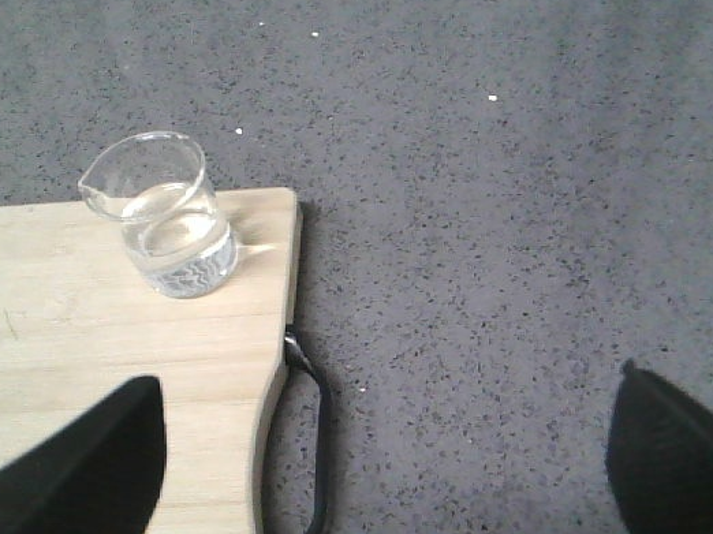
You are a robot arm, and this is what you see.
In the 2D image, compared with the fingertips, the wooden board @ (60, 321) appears higher.
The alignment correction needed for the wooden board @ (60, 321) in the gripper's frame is 15 centimetres to the left and 7 centimetres down.
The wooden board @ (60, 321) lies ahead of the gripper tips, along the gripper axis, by 17 centimetres.
